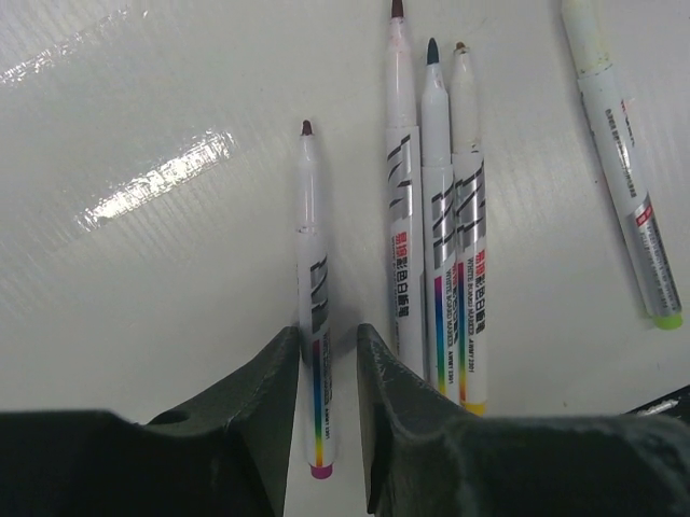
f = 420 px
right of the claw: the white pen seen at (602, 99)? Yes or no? yes
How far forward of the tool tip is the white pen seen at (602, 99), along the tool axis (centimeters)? 3.9
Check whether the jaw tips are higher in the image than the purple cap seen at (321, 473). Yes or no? yes
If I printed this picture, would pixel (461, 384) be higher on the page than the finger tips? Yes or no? no
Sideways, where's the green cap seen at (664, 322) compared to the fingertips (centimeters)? 12.5 right
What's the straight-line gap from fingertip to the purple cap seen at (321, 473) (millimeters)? 58
